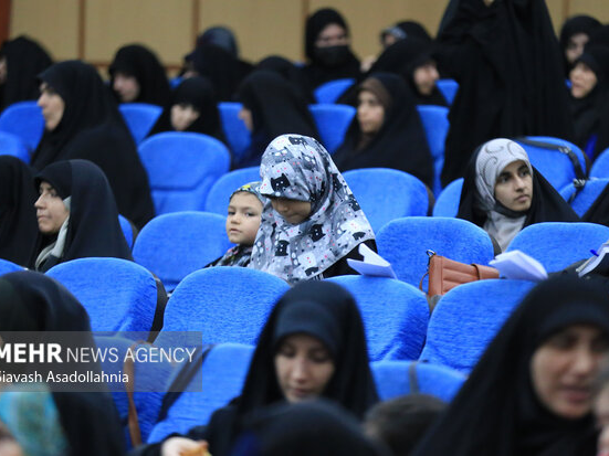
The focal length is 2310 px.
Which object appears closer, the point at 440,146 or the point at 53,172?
the point at 53,172

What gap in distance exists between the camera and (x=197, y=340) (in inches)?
271

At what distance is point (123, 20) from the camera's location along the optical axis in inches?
771

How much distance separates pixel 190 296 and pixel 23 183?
3.44m

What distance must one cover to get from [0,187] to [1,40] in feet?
30.0

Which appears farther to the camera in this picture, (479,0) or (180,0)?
(180,0)

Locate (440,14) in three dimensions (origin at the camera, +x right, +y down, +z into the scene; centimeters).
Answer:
(110, -172, 1863)

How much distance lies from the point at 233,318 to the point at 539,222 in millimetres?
1986

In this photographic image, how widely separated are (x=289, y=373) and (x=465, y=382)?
0.51 m

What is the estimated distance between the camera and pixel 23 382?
571cm

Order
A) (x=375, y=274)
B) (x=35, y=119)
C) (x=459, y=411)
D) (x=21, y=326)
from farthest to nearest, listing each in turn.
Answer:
(x=35, y=119), (x=375, y=274), (x=21, y=326), (x=459, y=411)

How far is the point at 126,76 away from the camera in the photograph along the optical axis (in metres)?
16.3

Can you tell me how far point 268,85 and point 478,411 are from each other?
30.4ft

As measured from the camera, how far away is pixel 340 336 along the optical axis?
194 inches

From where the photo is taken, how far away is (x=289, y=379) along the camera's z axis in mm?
4922

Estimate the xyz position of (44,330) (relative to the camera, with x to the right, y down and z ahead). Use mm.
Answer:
(-635, 251, 5643)

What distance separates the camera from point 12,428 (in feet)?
12.7

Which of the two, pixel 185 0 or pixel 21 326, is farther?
pixel 185 0

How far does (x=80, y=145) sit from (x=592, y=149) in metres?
2.78

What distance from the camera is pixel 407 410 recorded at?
15.4ft

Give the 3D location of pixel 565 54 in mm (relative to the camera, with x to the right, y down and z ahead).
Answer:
(1748, -1163, 15488)

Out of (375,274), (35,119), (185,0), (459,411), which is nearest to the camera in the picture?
(459,411)

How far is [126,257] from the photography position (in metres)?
8.96
